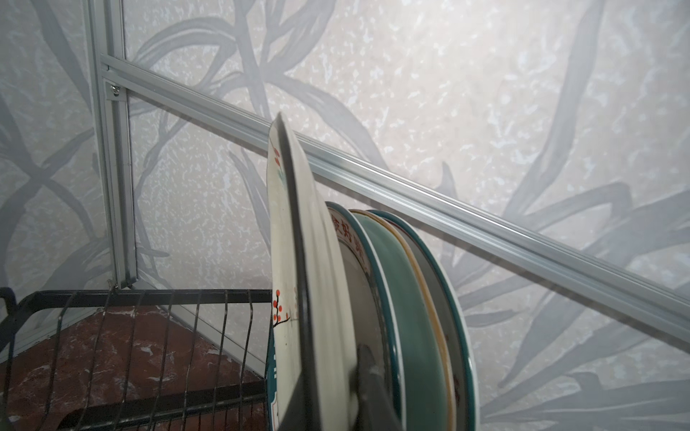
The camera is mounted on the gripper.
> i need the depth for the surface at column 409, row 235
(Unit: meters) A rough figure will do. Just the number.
0.15
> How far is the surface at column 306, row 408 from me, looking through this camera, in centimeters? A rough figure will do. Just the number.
7
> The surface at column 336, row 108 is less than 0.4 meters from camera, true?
yes
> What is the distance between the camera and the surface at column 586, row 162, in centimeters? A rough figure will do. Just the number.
23
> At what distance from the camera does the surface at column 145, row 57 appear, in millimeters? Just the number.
367
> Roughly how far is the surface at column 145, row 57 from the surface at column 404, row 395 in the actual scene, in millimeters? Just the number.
509
